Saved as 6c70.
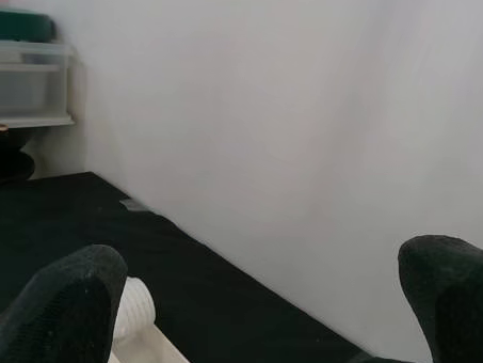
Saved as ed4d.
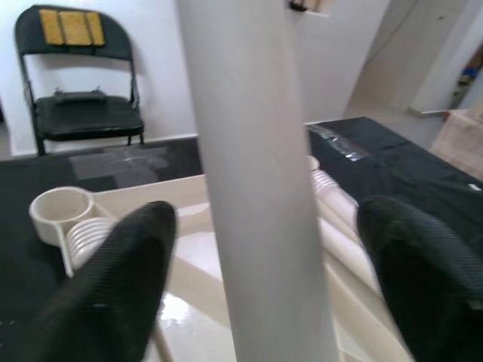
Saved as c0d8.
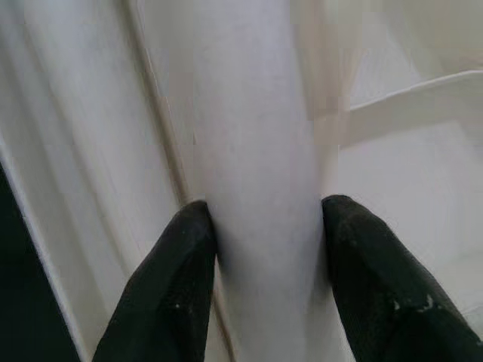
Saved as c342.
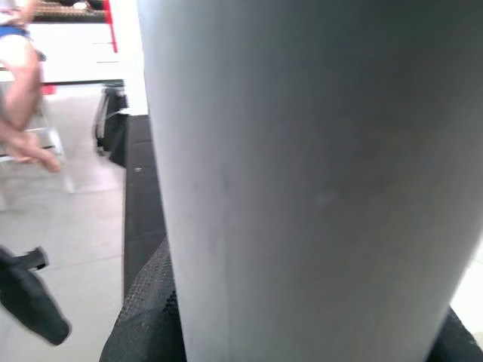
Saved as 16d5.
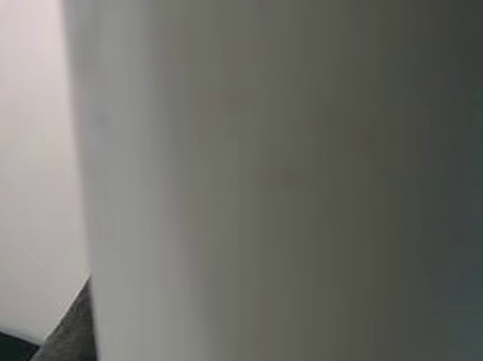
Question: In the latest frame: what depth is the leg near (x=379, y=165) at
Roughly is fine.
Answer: 0.09 m

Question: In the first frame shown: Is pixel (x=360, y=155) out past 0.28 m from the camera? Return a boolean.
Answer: true

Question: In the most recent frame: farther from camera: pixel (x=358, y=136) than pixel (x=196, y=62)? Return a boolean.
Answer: false

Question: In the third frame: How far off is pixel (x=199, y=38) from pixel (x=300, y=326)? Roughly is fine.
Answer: 0.08 m

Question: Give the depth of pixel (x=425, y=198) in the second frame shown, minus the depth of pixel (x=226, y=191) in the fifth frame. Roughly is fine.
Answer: 0.43 m

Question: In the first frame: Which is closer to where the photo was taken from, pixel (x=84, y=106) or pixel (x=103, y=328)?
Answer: pixel (x=103, y=328)

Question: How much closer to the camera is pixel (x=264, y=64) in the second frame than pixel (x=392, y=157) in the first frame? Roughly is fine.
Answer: 0.38 m

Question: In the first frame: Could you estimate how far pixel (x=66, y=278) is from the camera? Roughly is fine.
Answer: 0.08 m

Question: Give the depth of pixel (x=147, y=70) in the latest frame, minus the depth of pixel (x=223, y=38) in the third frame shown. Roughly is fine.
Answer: 0.08 m

